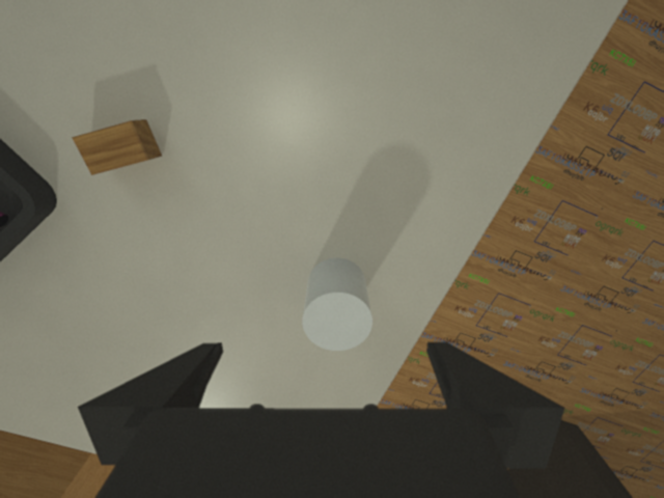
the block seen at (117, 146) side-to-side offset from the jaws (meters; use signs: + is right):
-0.123
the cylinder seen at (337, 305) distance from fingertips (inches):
1.9
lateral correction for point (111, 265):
left
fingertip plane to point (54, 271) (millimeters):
93
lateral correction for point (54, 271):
left
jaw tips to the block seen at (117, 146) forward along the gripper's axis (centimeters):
7.4
